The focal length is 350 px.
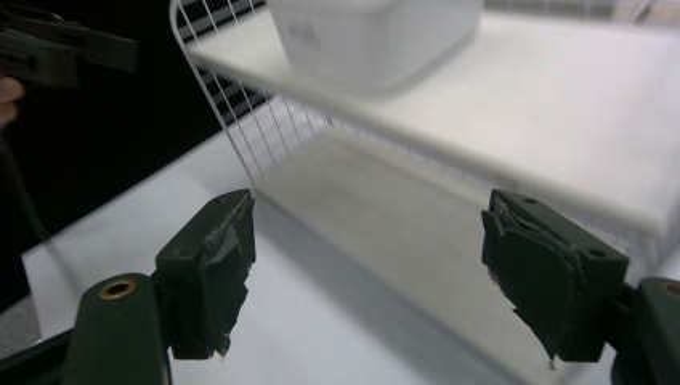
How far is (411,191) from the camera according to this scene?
1.344 feet

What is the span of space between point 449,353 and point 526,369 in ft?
0.188

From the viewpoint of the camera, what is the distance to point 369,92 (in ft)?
0.866

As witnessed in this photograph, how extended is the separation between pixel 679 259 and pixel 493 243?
1.074ft

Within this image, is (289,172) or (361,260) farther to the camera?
(289,172)

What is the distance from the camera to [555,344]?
0.073m

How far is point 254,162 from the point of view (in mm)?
537

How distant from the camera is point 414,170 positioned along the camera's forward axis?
17.04 inches

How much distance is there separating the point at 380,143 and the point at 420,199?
0.400 ft

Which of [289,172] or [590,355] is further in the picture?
[289,172]

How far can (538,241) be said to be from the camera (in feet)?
0.252

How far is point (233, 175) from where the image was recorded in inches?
20.75

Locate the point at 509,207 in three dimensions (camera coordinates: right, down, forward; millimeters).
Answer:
(44, 4, 90)

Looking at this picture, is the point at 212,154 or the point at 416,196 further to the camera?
the point at 212,154

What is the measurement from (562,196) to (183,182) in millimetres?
511

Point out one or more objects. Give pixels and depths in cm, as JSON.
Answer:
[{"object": "box", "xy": [369, 40], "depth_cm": 23.6}]

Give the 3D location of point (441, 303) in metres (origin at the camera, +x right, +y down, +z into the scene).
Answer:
(0.091, 0.099, 0.308)

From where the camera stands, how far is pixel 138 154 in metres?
0.941
